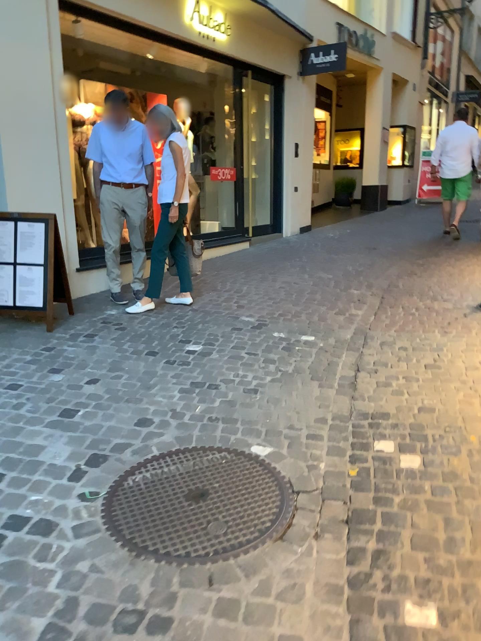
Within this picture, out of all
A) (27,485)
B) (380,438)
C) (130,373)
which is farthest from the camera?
(130,373)

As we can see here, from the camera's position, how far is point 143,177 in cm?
467

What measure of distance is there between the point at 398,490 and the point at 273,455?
1.83ft

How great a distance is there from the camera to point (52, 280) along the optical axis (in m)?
3.98

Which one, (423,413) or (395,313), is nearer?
(423,413)

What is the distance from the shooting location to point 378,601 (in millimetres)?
1570

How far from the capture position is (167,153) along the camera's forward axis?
4445mm

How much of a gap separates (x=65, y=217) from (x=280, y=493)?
3.09 meters

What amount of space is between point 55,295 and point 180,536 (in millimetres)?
2637

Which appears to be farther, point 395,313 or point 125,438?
point 395,313

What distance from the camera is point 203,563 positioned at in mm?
1738

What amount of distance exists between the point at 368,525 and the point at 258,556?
0.42m

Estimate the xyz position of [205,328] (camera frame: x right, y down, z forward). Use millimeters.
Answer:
(-259, 111, 4055)

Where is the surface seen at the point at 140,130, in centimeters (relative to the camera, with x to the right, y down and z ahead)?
(-86, -160, 464)

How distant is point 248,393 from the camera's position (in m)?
2.98

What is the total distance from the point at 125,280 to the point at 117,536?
317 cm

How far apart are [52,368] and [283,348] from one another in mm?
1500

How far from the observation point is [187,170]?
14.9ft

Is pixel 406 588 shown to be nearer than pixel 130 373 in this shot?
Yes

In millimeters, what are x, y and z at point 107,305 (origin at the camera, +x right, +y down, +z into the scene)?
(-1149, -70, 4652)

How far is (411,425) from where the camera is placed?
2559 mm

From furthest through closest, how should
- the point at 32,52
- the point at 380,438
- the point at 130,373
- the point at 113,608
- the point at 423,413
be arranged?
1. the point at 32,52
2. the point at 130,373
3. the point at 423,413
4. the point at 380,438
5. the point at 113,608

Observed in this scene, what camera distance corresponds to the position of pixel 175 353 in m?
3.55
